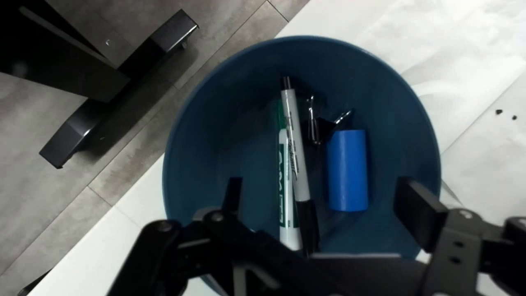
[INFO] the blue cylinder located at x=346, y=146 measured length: 2 inches
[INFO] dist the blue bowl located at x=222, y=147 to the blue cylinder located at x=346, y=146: 3 inches
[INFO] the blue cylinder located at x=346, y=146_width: 1 inch
